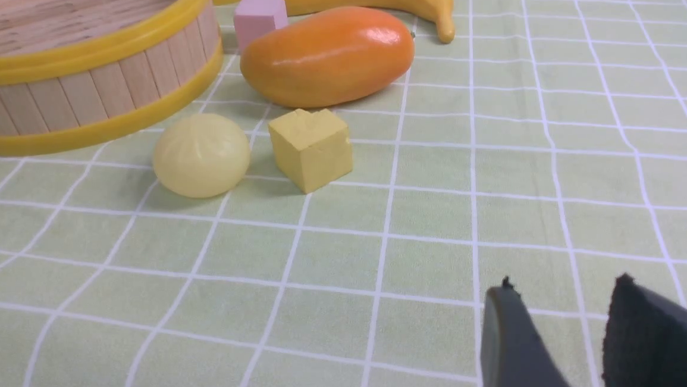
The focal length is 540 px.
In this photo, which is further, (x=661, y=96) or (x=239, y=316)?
(x=661, y=96)

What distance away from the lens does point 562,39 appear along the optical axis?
451mm

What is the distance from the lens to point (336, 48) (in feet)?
1.20

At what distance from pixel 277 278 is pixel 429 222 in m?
0.09

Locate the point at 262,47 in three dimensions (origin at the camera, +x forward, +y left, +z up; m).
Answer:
(0.372, 0.056, 0.100)

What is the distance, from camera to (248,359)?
24.6cm

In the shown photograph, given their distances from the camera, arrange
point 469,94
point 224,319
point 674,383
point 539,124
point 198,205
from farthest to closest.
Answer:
point 469,94
point 539,124
point 198,205
point 224,319
point 674,383

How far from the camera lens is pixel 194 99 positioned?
1.331 ft

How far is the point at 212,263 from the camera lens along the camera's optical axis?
11.38 inches

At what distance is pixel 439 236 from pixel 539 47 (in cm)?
23.1

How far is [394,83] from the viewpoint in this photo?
0.41 m

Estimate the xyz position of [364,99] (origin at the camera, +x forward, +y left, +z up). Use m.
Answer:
(0.398, -0.015, 0.070)

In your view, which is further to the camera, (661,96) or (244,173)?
(661,96)

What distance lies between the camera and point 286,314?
0.26 m

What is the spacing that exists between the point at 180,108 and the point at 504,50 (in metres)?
0.26

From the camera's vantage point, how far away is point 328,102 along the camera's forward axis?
1.262 ft

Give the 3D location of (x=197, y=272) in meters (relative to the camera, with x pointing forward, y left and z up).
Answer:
(0.285, 0.077, -0.042)

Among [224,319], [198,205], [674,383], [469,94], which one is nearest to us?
[674,383]

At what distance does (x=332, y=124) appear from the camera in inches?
12.59

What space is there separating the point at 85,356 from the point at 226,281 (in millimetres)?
72

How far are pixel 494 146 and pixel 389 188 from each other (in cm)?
8.0

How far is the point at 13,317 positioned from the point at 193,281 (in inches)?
3.43
